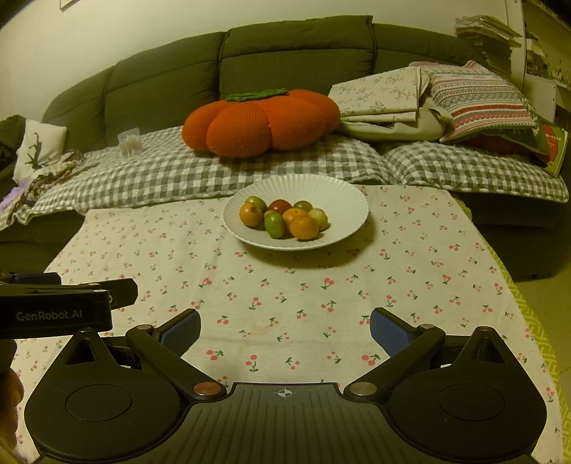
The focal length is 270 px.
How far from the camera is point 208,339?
26.3cm

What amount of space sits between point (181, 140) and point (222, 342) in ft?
2.141

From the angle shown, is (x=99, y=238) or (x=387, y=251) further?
(x=99, y=238)

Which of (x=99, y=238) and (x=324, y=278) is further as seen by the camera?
(x=99, y=238)

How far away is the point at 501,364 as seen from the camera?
0.175 ft

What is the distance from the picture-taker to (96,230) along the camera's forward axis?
1.552ft

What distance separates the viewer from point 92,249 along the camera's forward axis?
41.5 centimetres

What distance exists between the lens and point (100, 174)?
0.555 meters

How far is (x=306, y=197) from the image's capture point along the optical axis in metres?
0.449

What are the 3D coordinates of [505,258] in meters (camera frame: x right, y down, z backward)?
(0.630, 0.032, -0.578)

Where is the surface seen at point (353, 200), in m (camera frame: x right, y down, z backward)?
(0.103, -0.072, -0.398)

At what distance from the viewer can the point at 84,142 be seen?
92.5 cm

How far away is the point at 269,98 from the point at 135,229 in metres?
0.383

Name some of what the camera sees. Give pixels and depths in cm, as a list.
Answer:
- white plate (343, 200): 41.3 cm
- matt woven tablecloth (286, 286): 31.4 cm
- fruits (282, 218): 35.6 cm

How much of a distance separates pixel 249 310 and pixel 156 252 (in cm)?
20.4

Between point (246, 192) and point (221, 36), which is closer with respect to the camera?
point (246, 192)

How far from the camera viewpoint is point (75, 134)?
901mm

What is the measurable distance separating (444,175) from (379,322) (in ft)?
1.559
